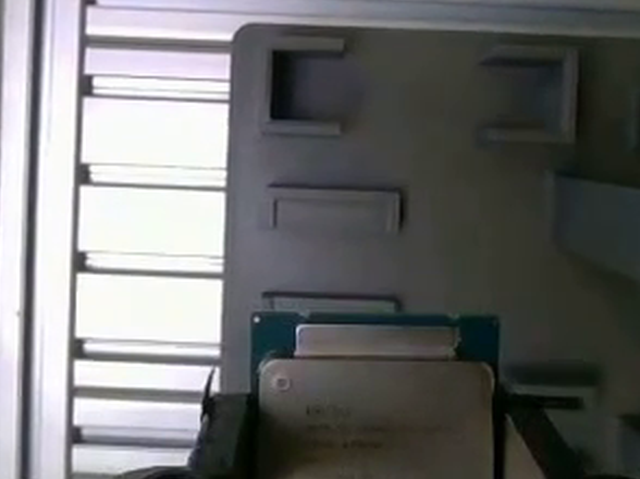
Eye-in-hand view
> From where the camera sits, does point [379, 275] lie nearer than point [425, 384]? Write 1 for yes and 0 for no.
0
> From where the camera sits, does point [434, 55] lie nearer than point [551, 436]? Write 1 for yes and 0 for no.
0
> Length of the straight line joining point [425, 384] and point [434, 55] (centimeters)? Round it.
24 centimeters
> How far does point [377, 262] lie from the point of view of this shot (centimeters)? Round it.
38 centimeters
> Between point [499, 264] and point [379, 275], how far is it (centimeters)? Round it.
5 centimeters
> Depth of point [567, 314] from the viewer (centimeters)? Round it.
39 centimeters
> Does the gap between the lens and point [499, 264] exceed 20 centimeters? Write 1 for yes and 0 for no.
1
